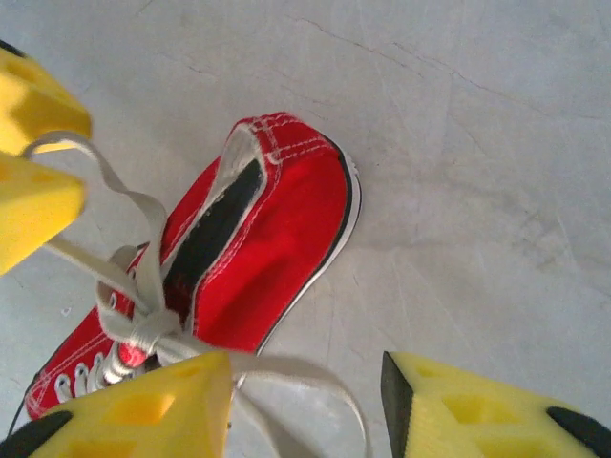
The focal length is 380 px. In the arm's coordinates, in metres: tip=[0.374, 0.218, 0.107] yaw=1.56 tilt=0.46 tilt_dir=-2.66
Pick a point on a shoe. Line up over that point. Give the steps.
Shoe: pixel (268, 215)
Spot straight below the gripper: (349, 291)
Error right in the picture ≈ -0.021 m
Error up in the picture ≈ 0.039 m
Picture right, in the arm's axes = (cos(yaw), sin(yaw)) = (cos(1.56), sin(1.56)) = (0.011, 1.000)
Picture up, in the arm's axes = (-sin(yaw), cos(yaw)) = (-1.000, 0.011)
Move = error right × picture right + error up × picture up = -0.021 × (0.011, 1.000) + 0.039 × (-1.000, 0.011) = (-0.039, -0.021) m
New position = tip + move = (0.374, 0.218) + (-0.039, -0.021) = (0.335, 0.197) m
Length of the move = √((-0.039)² + (-0.021)²) = 0.044 m
Lined up before the move (within 0.02 m)? 0.044 ≥ 0.02, so no
